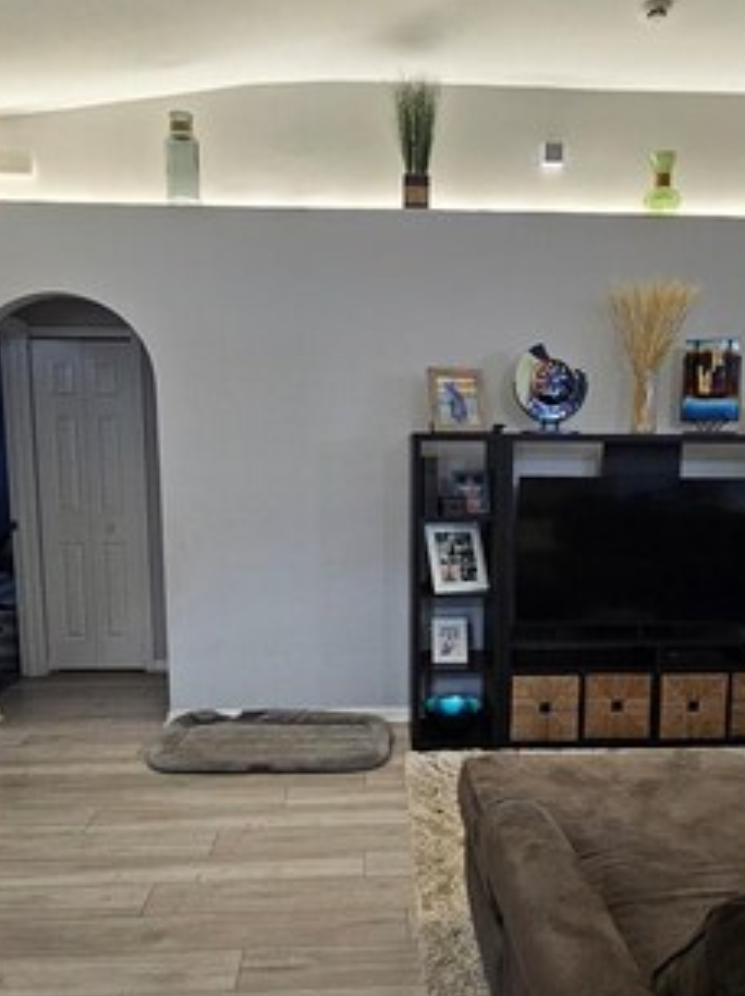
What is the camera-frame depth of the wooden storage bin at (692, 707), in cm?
399.1
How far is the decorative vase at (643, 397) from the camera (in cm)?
403.9
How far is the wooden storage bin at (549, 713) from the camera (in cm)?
391.6
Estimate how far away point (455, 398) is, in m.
4.06
